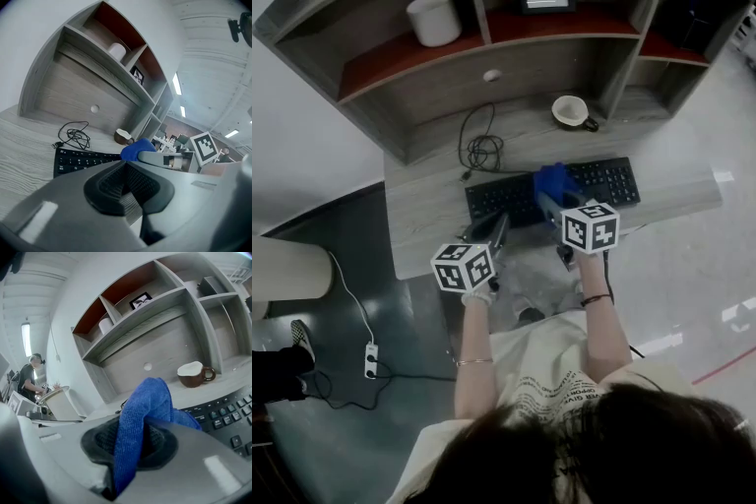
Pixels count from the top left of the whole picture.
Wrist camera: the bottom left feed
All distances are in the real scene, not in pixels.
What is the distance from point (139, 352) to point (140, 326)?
0.140 m

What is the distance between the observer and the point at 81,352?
0.438m

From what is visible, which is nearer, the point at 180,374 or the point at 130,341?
the point at 180,374

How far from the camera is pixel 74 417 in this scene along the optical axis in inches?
35.09

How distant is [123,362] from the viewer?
1.545 ft

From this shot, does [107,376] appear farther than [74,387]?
No

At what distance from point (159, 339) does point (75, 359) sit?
0.941m

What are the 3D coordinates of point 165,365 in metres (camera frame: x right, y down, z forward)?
(0.211, -0.067, 0.361)

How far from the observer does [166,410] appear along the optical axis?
92 mm

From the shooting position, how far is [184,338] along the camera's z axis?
0.271 meters

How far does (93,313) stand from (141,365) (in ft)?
1.430

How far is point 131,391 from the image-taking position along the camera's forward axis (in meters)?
0.500

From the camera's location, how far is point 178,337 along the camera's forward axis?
0.932ft

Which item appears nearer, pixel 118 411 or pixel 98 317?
pixel 118 411

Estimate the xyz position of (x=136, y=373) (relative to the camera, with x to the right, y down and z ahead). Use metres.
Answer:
(0.063, -0.026, 0.459)

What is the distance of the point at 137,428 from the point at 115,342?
44.8 centimetres

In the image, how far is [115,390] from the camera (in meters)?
0.576
